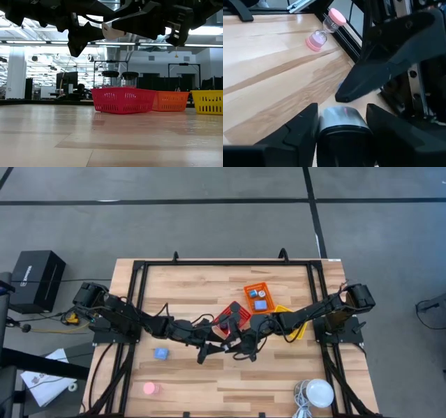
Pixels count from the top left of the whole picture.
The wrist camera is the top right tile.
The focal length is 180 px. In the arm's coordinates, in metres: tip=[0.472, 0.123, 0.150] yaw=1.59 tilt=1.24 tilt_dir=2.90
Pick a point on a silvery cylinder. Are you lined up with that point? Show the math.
Silvery cylinder: pixel (340, 120)
Spot straight below the gripper: (342, 110)
Error right in the image ≈ -0.011 m
Error up in the image ≈ -0.016 m
Image right, in the arm's axes = (cos(yaw), sin(yaw)) = (cos(1.59), sin(1.59)) = (-0.019, 1.000)
Image up, in the arm's axes = (-sin(yaw), cos(yaw)) = (-1.000, -0.019)
Move = error right * image right + error up * image up = -0.011 * (-0.019, 1.000) + (-0.016) * (-1.000, -0.019) = (0.016, -0.011) m
New position = tip + move = (0.472, 0.123) + (0.016, -0.011) = (0.488, 0.112) m
Distance to move = sqrt(0.016^2 + (-0.011)^2) = 0.019 m
Lined up (within 0.02 m)? 0.019 < 0.02, so yes
